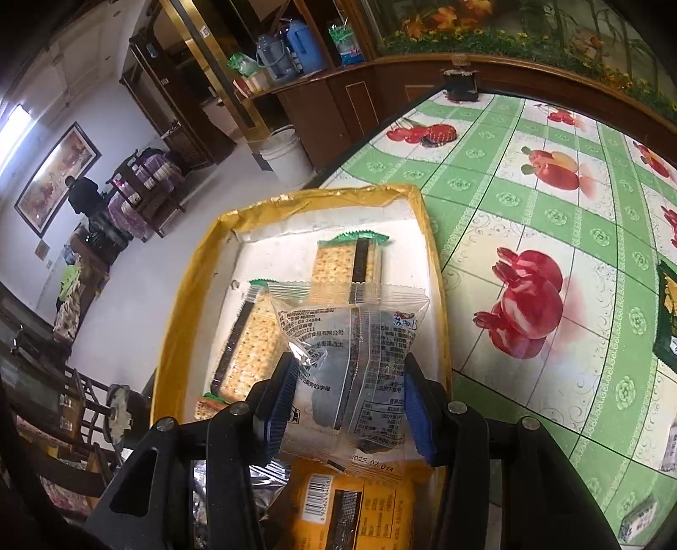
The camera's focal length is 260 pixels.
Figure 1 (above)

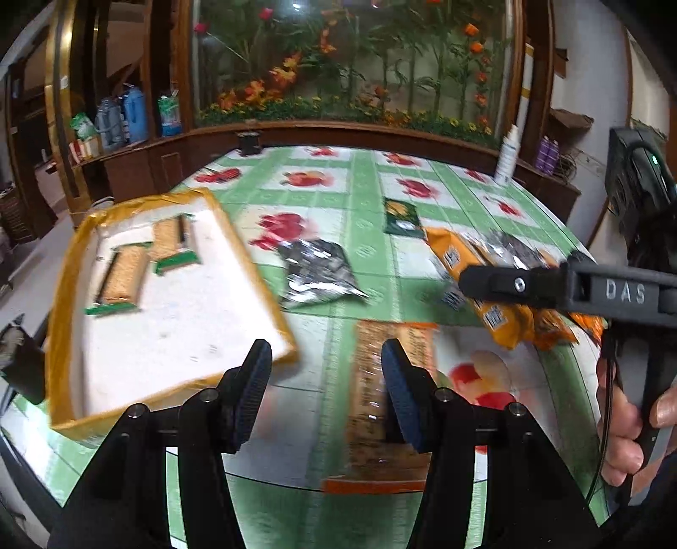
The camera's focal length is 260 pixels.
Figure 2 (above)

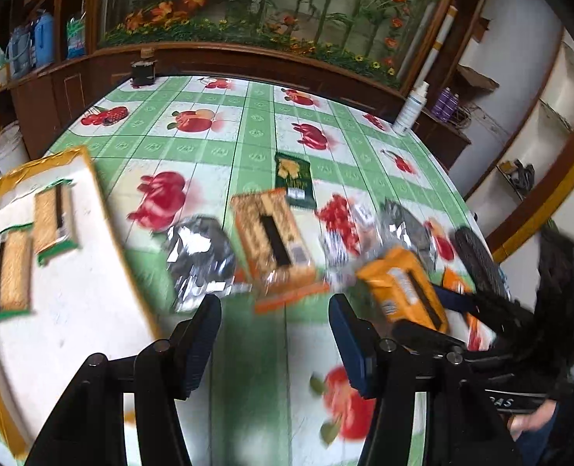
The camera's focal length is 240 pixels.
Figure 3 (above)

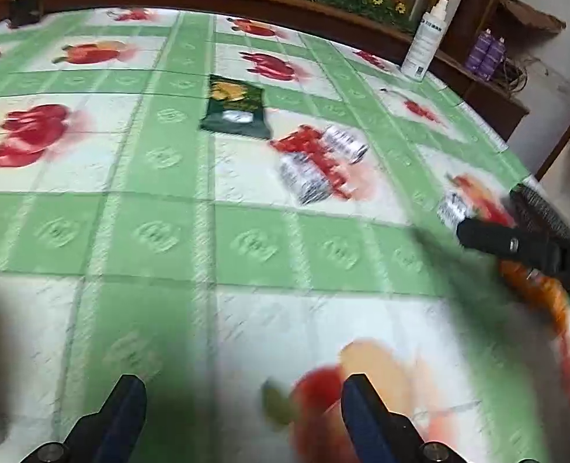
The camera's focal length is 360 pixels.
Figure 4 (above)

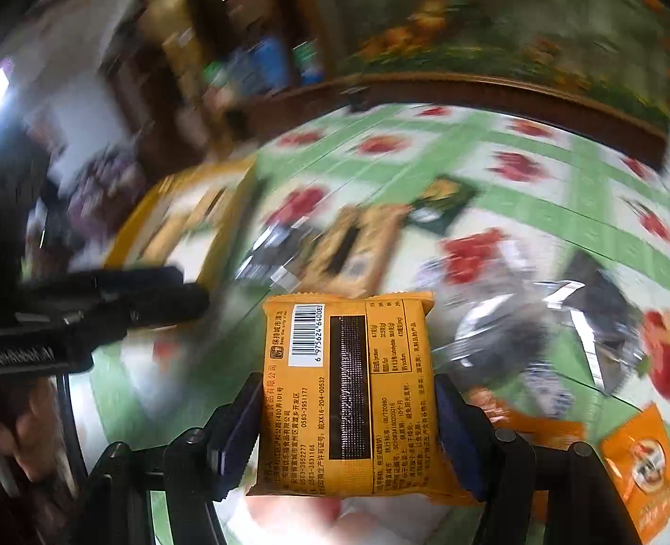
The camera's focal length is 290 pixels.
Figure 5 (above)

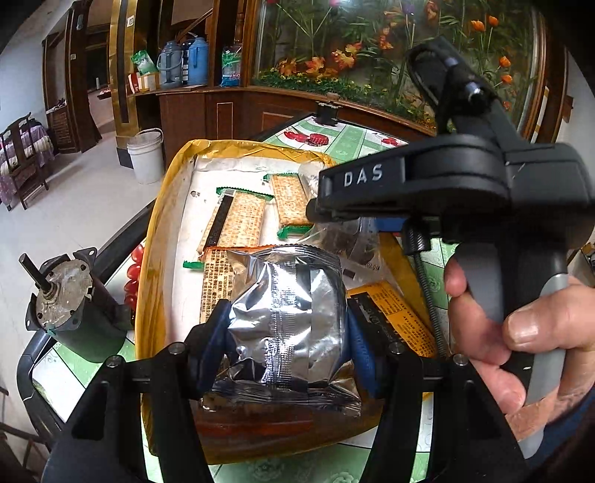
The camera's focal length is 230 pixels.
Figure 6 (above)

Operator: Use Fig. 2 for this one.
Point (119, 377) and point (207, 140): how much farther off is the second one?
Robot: 1.02 metres
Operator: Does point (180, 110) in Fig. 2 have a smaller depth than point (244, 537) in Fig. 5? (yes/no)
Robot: no
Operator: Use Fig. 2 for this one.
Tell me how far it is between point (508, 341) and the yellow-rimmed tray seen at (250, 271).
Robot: 0.19 metres
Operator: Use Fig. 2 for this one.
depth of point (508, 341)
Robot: 0.11 metres
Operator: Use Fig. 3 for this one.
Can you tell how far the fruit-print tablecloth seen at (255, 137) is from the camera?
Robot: 0.35 metres
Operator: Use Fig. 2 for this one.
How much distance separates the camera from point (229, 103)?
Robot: 1.11 metres
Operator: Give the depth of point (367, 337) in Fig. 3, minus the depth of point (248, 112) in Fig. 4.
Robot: -0.19 metres
